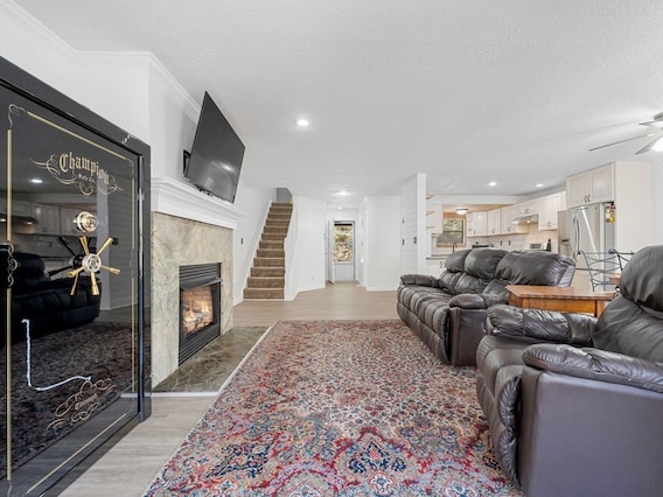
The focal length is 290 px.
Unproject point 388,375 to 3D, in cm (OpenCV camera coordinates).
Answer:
(45, 99, 228)

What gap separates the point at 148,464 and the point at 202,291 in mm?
1766

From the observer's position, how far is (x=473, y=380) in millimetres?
2166

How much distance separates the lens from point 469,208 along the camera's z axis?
26.7 feet

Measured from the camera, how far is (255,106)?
9.06ft

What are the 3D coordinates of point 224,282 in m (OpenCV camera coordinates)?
(-1.22, 0.39, 3.37)

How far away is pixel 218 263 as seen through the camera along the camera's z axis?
325cm

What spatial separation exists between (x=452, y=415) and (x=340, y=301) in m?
4.02

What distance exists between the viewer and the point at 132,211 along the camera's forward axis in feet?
5.55

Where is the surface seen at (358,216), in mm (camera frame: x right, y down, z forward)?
(871, -1011, 9163)

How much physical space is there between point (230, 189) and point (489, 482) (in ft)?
9.97

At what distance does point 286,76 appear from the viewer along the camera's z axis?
2.26 meters

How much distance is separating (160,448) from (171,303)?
1.05 meters

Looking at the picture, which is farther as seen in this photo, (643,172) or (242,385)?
(643,172)

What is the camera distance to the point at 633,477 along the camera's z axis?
98cm

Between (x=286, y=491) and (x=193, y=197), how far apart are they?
211 cm

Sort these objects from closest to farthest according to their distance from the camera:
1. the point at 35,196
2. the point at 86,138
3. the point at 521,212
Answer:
1. the point at 35,196
2. the point at 86,138
3. the point at 521,212

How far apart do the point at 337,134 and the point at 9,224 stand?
2906 millimetres

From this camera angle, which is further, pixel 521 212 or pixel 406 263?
pixel 521 212

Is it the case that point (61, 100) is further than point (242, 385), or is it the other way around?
point (242, 385)

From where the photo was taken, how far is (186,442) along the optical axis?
1.53 m

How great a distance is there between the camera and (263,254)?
6.80m

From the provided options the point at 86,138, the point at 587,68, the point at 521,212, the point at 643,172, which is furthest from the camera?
the point at 521,212
